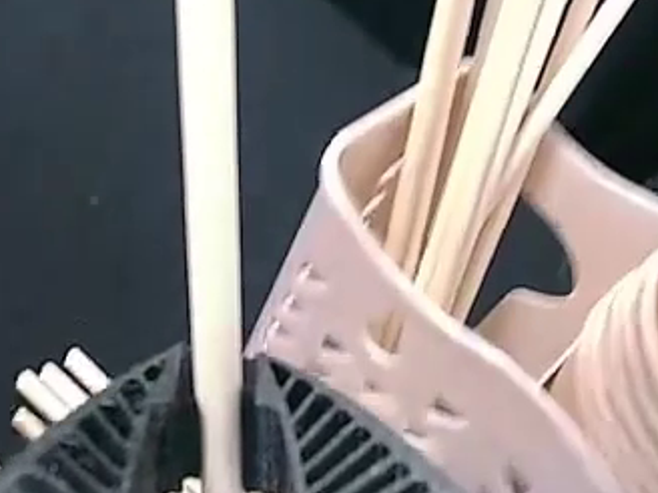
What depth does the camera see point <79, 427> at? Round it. around 11 cm
